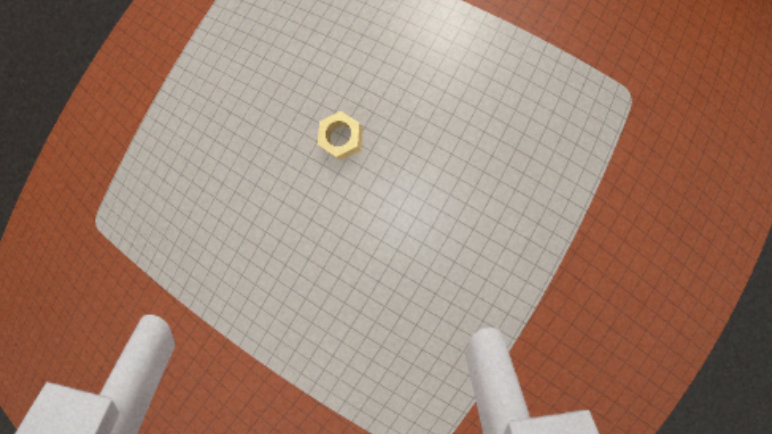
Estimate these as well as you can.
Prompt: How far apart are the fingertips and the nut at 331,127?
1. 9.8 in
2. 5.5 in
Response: 1. 9.8 in

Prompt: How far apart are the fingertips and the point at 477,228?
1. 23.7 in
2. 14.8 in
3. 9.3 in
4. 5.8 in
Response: 3. 9.3 in

